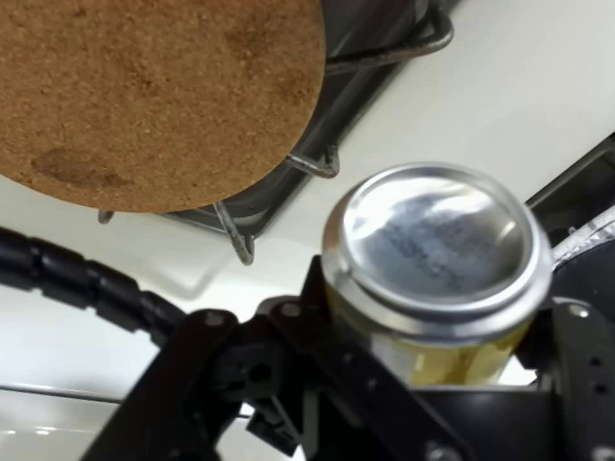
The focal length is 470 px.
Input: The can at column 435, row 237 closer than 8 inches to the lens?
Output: yep
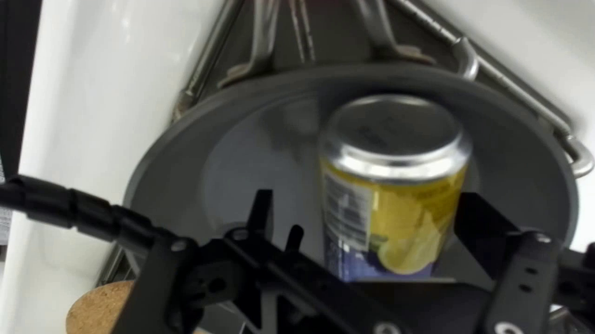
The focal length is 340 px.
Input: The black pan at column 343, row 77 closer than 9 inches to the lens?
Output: yep
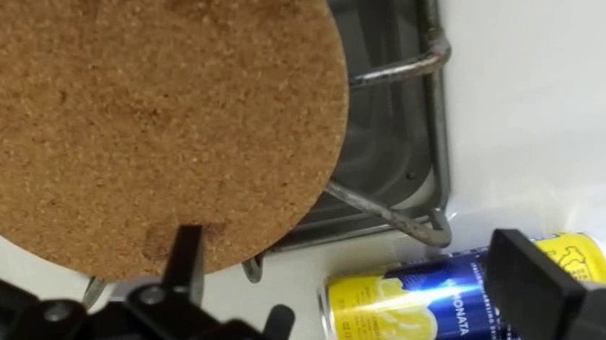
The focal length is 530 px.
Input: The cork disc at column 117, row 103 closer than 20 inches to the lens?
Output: yep
